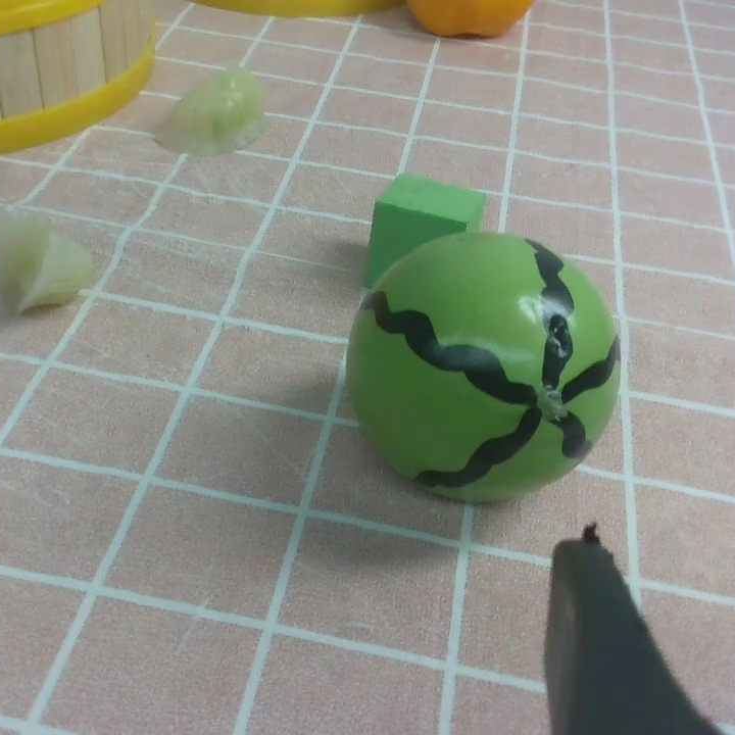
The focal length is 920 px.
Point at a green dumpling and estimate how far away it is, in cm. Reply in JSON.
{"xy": [36, 263], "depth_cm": 33.4}
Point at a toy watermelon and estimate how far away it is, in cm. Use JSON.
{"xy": [481, 369], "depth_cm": 22.9}
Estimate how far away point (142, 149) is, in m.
0.42
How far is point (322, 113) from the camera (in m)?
0.46
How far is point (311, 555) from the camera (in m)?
0.26
